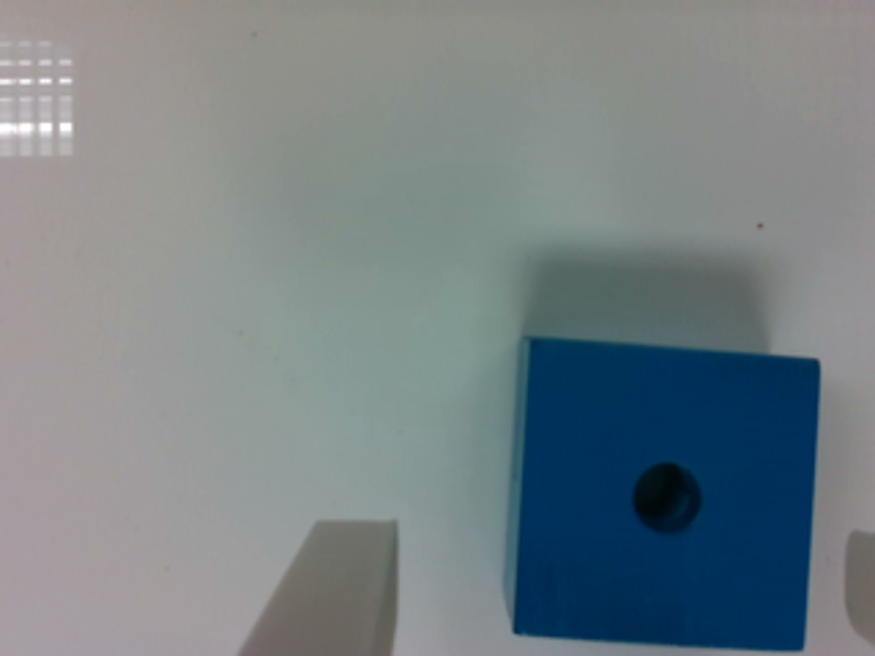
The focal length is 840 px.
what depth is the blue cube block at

The distance between the camera and the blue cube block comes out to 21.4 centimeters.

